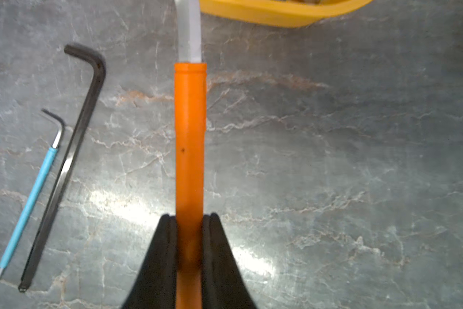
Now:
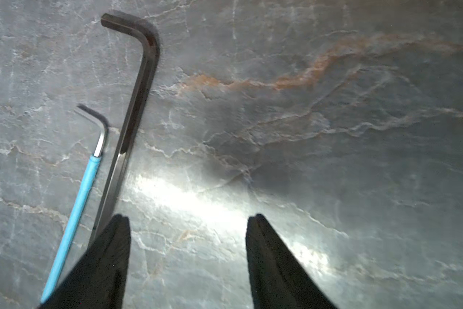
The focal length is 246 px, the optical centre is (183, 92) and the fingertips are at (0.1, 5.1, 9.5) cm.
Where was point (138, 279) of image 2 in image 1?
[81, 240]
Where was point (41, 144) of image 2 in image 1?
[8, 140]
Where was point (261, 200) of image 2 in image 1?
[169, 175]
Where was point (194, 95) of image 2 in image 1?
[128, 105]
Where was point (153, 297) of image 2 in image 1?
[91, 253]
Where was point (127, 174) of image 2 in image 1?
[77, 161]
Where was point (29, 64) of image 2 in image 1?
[3, 77]
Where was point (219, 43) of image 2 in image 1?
[146, 70]
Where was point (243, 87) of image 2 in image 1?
[160, 100]
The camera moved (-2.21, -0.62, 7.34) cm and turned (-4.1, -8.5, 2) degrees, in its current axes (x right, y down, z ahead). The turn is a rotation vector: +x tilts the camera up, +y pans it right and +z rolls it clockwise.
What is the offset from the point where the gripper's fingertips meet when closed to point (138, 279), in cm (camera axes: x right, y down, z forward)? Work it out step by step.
Same point in image 1: (81, 240)
Lens distortion: small
Corrected for the turn = (81, 240) rotated by (4.1, 8.5, -2) degrees = (129, 214)
Disparity in y = 214 - 279 = -65 px
Pixels from centre = 214 - 92 = 122 px
Depth = (focal length * move down - pixels from centre * move ahead) / disparity = (246 * (-0.62) - 122 * 7.34) / (-65) = (-152.52 - 895.48) / (-65) = -1048 / (-65) = 16.1 cm
Right of the camera ≈ -3.0 cm
Down from the camera ≈ 11.4 cm
From the fingertips = (right, down, depth) - fingertips = (-3.0, 11.4, 16.1) - (0.1, 5.1, 9.5) = (-3.1, 6.3, 6.6) cm
Between the fingers? no
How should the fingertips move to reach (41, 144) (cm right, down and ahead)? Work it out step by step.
Same point in image 1: (8, 140)
Lens distortion: small
Corrected for the turn = (8, 140) rotated by (4.1, 8.5, -2) degrees = (61, 124)
Disparity in x = 61 - 41 = 20 px
Pixels from centre = 61 - 183 = -122 px
Depth = (focal length * move right - pixels from centre * move ahead) / disparity = (246 * (-2.21) - (-122) * 7.34) / 20 = (-543.66 - (-895.48)) / 20 = 351.82 / 20 = 17.6 cm
Right of the camera ≈ -10.2 cm
Down from the camera ≈ 3.5 cm
From the fingertips = (right, down, depth) - fingertips = (-10.2, 3.5, 17.6) - (0.1, 5.1, 9.5) = (-10.3, -1.6, 8.1) cm
Between the fingers? no
